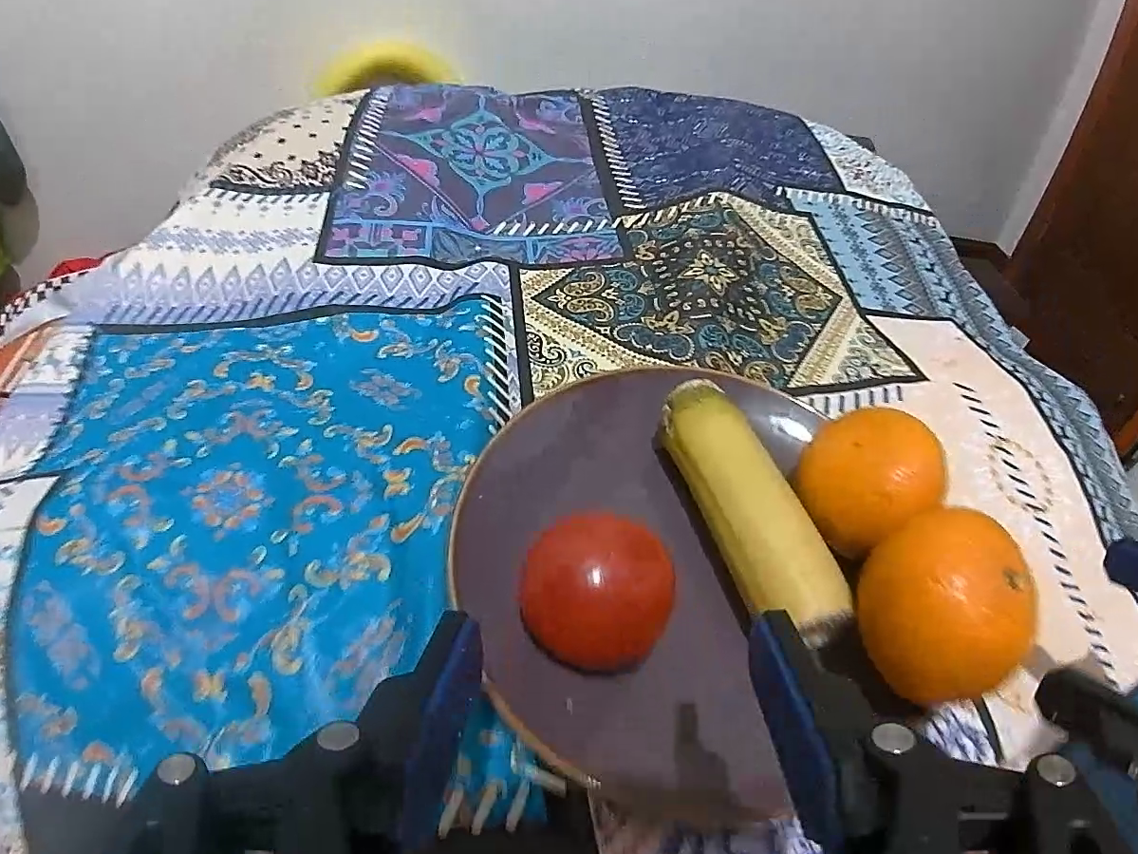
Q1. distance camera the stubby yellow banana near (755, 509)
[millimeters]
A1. 202 mm

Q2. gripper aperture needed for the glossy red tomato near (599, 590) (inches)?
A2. 1.9 in

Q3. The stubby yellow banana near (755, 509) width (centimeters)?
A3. 3.4 cm

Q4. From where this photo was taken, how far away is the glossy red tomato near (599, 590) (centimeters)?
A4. 16.6 cm

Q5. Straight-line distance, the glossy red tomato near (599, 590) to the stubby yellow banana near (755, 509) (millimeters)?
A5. 68 mm

